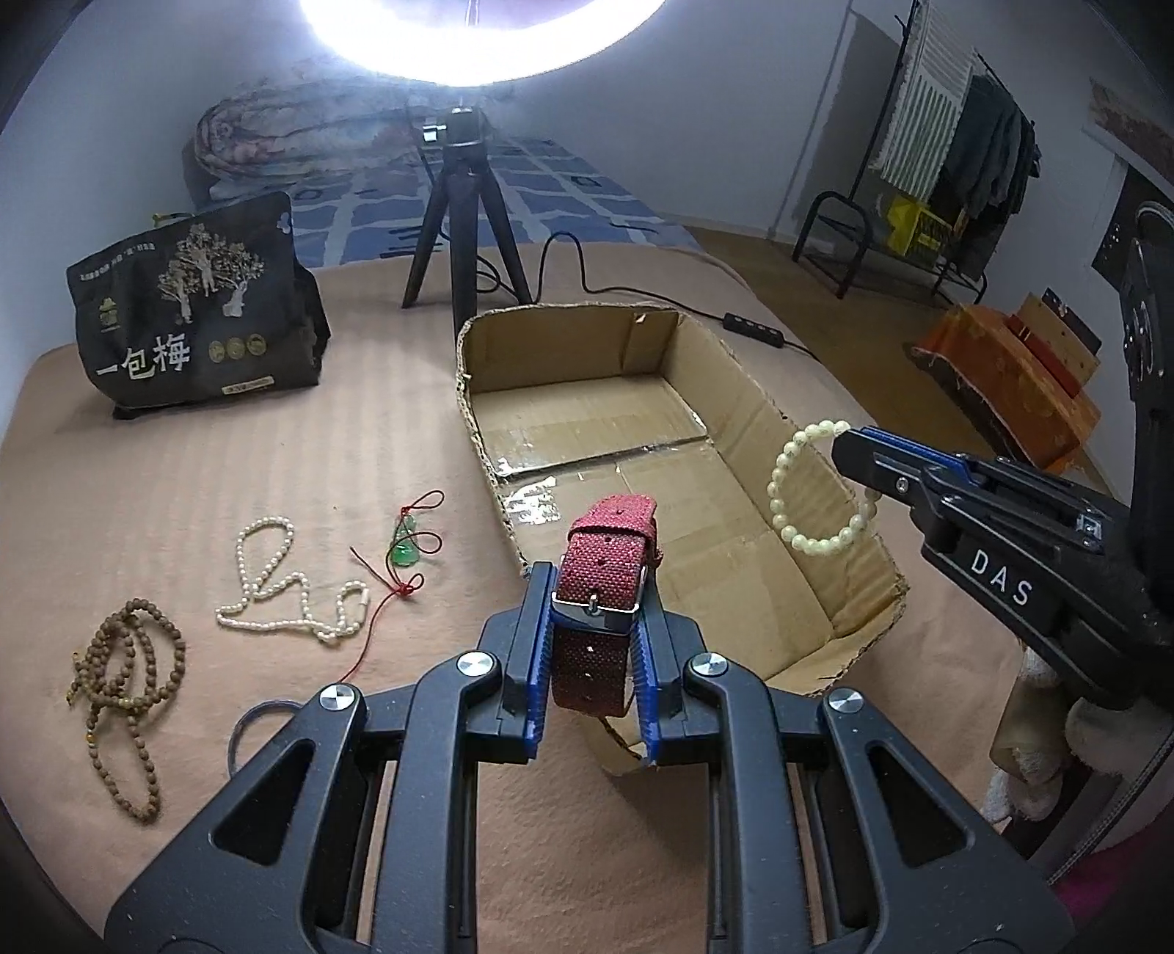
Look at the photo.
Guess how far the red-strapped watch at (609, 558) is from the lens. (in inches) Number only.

4

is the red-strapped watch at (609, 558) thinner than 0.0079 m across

No.

